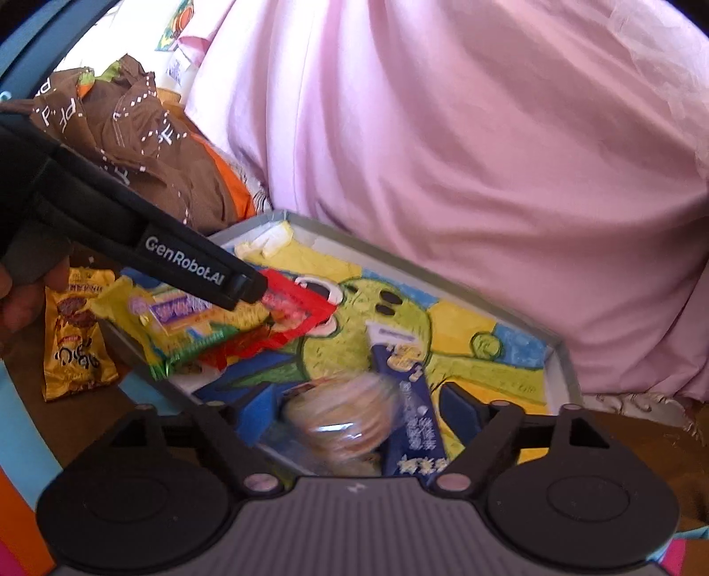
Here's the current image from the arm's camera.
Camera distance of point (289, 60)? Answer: 12.4 inches.
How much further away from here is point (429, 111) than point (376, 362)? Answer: Looks like 4.0 inches.
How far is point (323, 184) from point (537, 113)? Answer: About 10.5 inches apart.
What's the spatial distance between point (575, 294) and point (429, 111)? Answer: 10.0 inches
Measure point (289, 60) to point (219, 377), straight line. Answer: About 14.6 inches apart.
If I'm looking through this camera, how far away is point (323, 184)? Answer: Looks like 13.9 inches.
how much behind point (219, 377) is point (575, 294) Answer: Roughly 4.4 inches farther from the camera.
